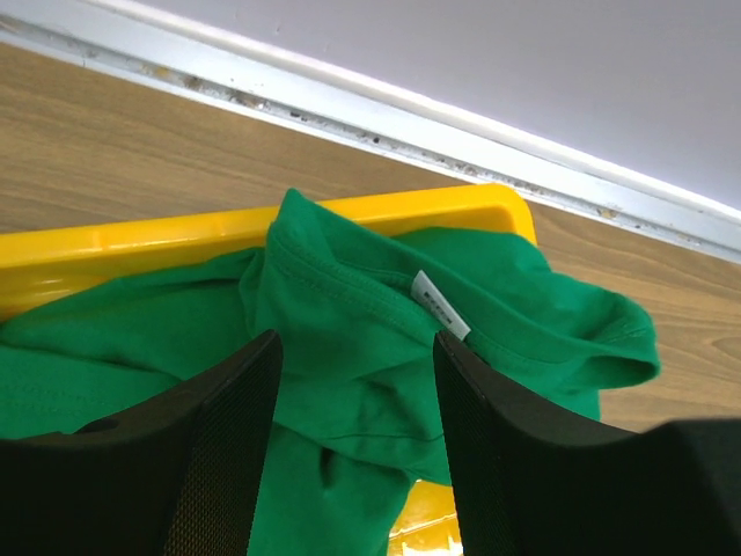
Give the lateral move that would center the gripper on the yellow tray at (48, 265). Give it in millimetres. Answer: Left: 114mm
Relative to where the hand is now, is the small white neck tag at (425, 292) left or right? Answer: Right
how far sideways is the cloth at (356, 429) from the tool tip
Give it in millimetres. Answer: Left: 2mm
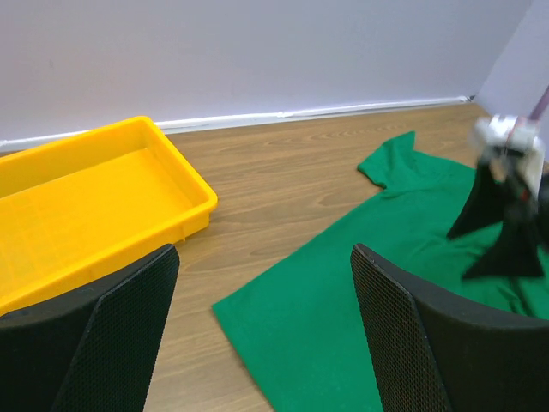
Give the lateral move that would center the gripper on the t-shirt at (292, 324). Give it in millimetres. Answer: Right: 26mm
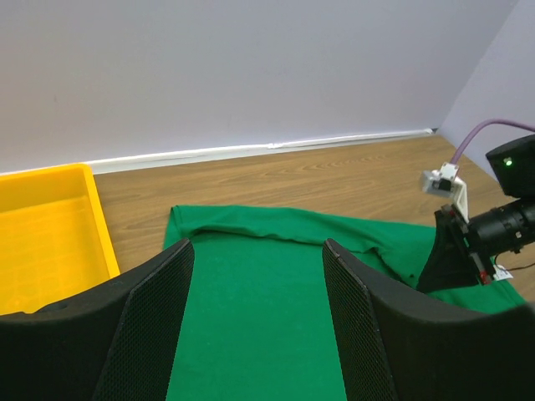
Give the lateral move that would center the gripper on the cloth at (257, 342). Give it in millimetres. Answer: Left: 11mm
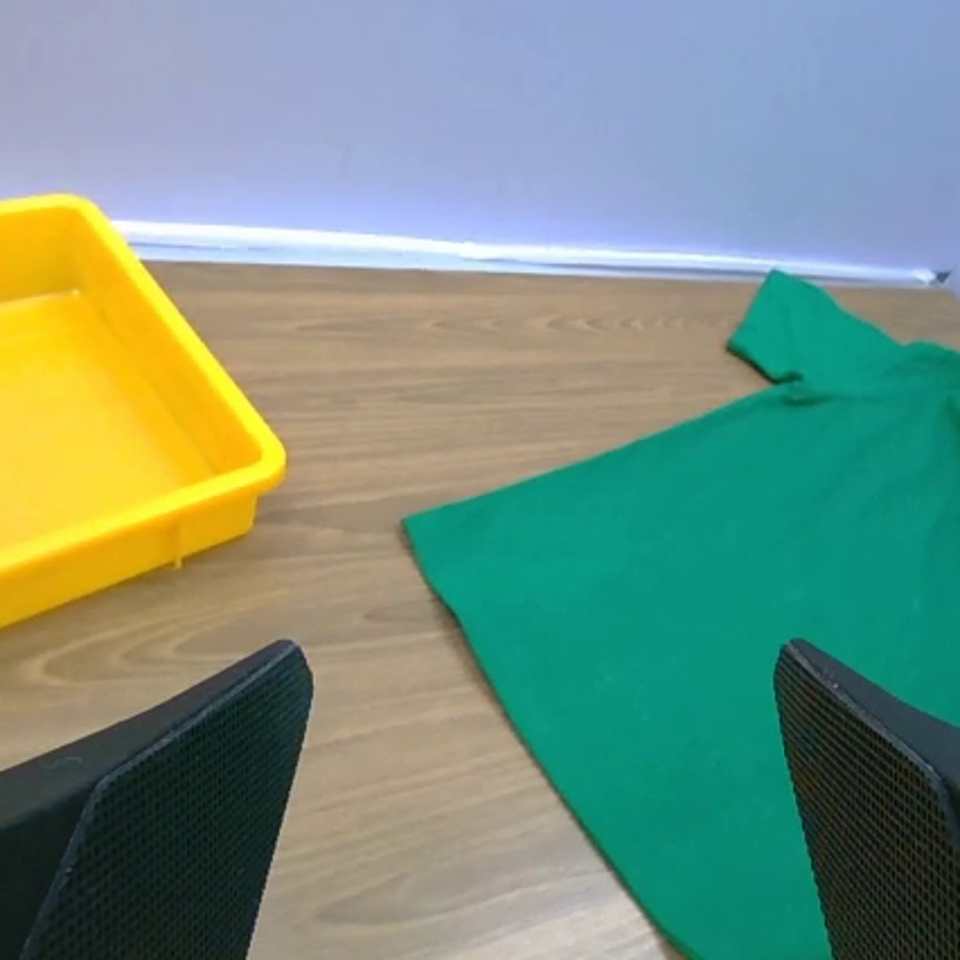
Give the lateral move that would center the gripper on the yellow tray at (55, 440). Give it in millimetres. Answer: Left: 280mm
